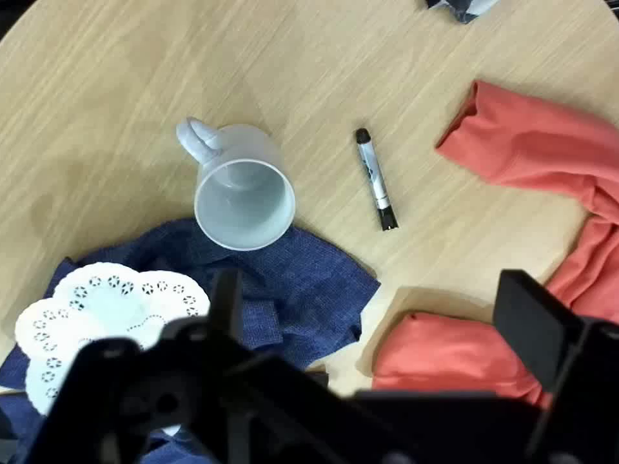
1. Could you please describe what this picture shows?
A wooden table seen from above holds a white mug, a black-capped marker, a dark blue cloth, a reddish-orange cloth and a white scalloped item with a cut-out pattern, with parts of a black gripper in the foreground.
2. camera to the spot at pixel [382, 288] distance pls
63.8 cm.
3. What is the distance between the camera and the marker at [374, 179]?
54.3 cm.
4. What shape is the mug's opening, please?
The mug's opening is round.
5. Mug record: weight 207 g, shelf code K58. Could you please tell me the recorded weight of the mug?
It's 207 g.
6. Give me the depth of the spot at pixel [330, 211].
56.9 cm.
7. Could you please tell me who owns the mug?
I'm sorry, but the photo can't show who owns the mug.
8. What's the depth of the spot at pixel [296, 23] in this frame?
46.4 cm.
